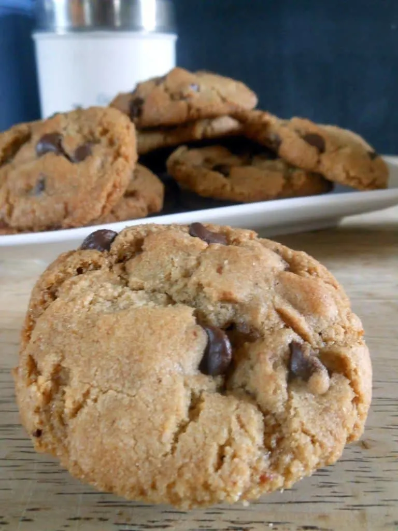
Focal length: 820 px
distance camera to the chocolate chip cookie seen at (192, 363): 0.170m.
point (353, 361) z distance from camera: 0.175m.
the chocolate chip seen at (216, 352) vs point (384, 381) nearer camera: The chocolate chip seen at (216, 352).
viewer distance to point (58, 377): 0.171m.
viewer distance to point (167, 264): 0.193m.
